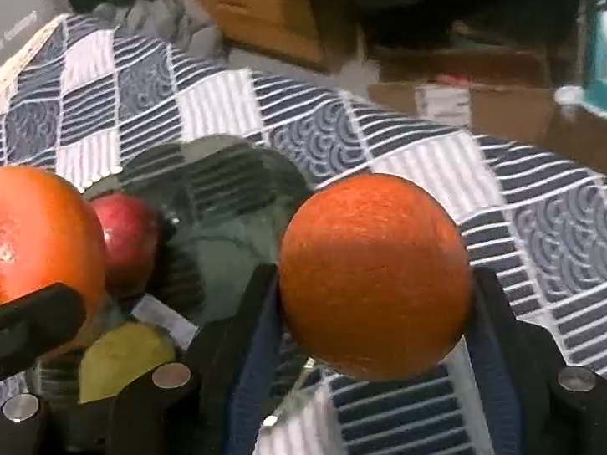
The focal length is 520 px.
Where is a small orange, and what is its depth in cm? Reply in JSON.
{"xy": [374, 261], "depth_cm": 9.9}
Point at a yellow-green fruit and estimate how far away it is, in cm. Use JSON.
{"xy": [132, 348], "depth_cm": 26.6}
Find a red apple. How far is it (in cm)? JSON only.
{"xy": [127, 219], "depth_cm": 32.6}
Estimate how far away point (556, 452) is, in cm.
6.1
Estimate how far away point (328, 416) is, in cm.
26.5
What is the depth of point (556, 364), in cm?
7.8
